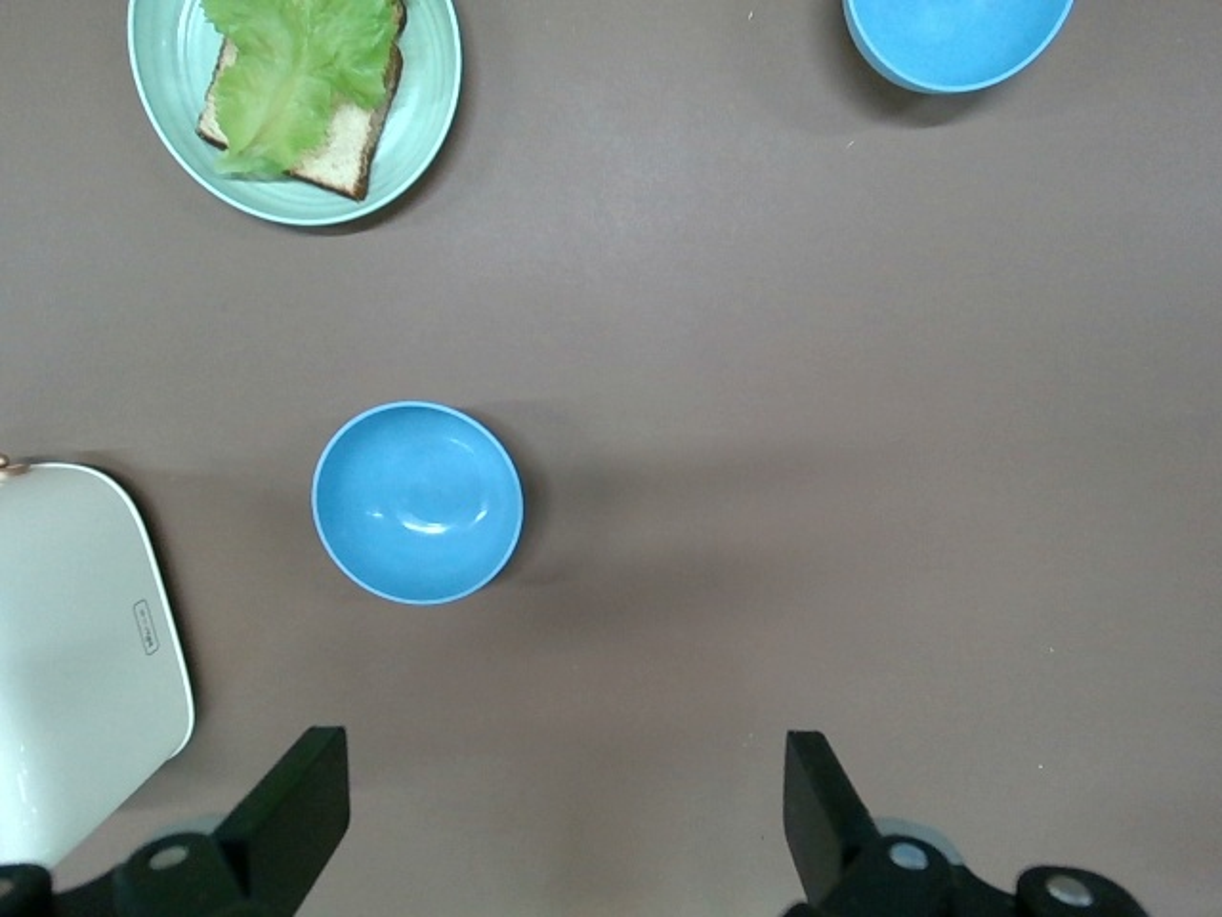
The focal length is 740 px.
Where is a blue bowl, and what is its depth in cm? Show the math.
Position in the image: (417, 488)
Opposite edges: (314, 502), (522, 502)
Size in pixels = 522 - 314 = 208 px
Actual size ≈ 13.3 cm
Depth = focal length * actual size / size in pixels = 740 * 13.3 / 208 = 47.3 cm
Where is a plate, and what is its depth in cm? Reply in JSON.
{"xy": [172, 39], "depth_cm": 45.0}
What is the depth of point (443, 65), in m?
0.459
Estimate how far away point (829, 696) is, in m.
0.558
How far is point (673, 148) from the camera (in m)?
0.477
